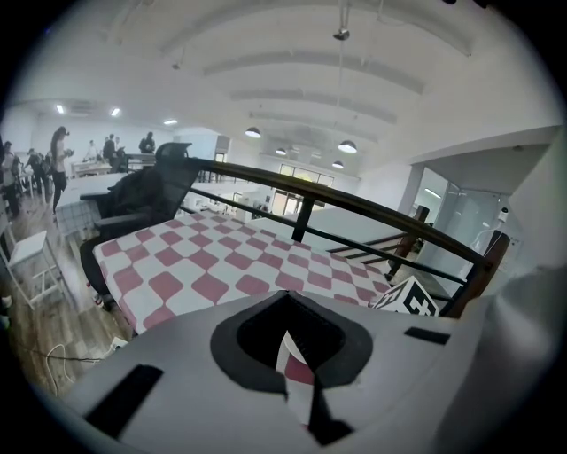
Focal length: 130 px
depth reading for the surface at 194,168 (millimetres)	676
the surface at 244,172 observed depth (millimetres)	685
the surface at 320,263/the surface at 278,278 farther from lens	surface at 320,263
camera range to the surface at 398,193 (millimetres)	2577
